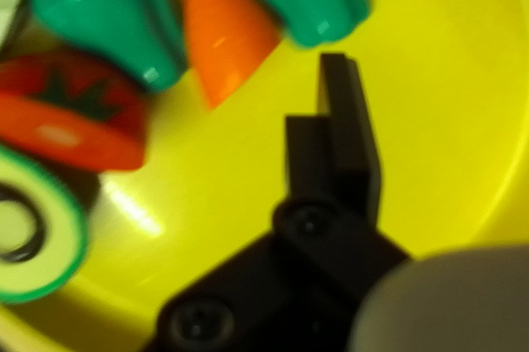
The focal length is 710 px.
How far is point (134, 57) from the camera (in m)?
0.24
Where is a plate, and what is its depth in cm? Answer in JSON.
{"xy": [455, 105], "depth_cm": 27.7}
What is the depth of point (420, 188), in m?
0.29
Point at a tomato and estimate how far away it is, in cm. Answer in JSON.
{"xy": [62, 111], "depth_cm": 22.0}
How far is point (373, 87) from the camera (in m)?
0.27
